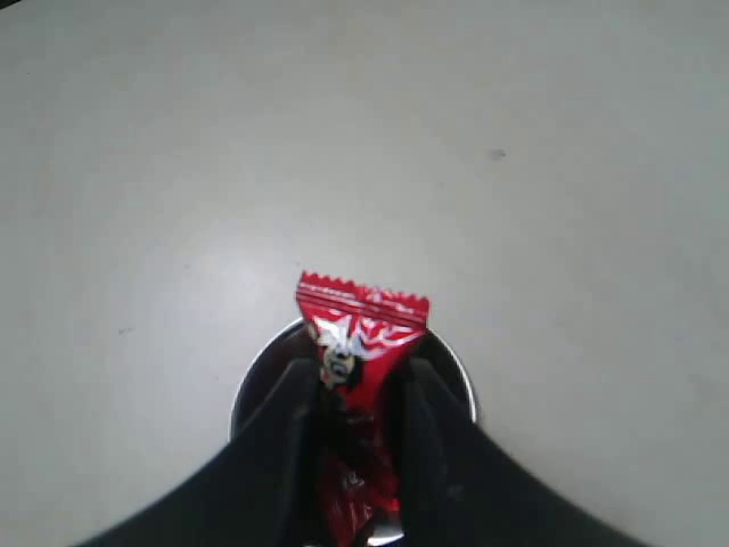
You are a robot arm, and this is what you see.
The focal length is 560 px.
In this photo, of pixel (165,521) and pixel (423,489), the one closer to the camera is pixel (165,521).
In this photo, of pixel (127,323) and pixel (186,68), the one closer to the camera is pixel (127,323).
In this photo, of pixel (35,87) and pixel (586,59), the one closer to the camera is pixel (586,59).
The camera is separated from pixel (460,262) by 0.248 meters.
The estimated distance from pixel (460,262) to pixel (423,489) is 0.171 meters.
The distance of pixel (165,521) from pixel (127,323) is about 0.219 meters.
